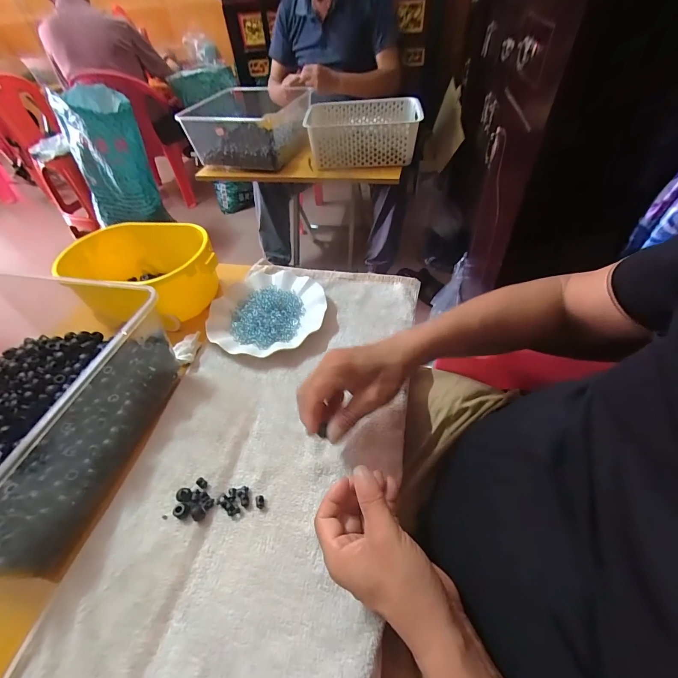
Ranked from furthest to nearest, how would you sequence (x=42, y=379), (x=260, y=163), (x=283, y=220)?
1. (x=283, y=220)
2. (x=260, y=163)
3. (x=42, y=379)

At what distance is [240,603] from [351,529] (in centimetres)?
11.9

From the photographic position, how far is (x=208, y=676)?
276mm

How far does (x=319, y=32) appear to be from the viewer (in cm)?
127.1

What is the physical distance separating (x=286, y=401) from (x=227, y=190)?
1.692m

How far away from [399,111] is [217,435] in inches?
41.99

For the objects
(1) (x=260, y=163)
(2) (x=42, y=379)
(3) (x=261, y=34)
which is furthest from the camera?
(3) (x=261, y=34)

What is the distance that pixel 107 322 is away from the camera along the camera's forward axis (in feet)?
1.835

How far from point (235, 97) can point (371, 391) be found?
1201 mm

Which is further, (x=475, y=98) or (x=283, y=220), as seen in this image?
(x=283, y=220)

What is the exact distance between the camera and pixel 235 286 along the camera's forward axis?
58.6 cm

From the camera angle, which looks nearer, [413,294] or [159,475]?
[159,475]

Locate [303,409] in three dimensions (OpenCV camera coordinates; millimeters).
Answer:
(-35, 71, 339)

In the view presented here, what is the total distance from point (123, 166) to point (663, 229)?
1659 mm

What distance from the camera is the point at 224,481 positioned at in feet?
1.250

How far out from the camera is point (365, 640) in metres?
0.283

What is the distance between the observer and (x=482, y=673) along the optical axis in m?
0.223

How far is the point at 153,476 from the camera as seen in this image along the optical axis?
1.278ft

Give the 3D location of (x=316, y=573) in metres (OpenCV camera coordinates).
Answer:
(-0.021, 0.219, 0.316)

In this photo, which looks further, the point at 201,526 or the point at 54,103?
the point at 54,103

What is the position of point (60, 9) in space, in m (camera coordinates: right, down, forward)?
(-1.129, -1.337, 1.369)

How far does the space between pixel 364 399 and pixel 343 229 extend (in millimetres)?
1362

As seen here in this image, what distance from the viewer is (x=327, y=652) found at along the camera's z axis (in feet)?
0.918
